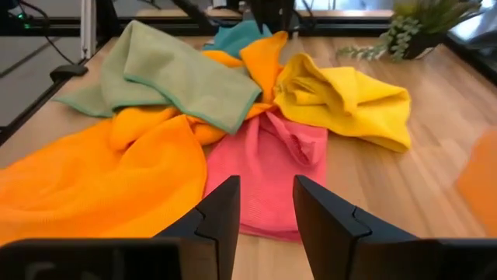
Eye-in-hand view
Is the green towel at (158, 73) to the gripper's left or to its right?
left

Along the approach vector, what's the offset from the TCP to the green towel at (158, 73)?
25.4 cm

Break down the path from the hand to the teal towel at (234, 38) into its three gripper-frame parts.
left by 3.7 cm, up by 7.1 cm and forward by 44.2 cm

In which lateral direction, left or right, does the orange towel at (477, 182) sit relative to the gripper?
right

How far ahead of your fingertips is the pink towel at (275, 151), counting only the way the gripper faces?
18.1 cm

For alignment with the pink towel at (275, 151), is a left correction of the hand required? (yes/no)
no

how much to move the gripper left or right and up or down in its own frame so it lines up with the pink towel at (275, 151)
right by 2.2 cm and down by 6.1 cm

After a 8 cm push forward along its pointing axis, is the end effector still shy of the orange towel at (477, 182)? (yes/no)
yes

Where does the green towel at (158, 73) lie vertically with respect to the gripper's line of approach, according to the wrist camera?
up by 2.2 cm

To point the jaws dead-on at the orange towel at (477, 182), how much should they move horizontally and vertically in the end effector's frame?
right by 21.6 cm and down by 6.8 cm

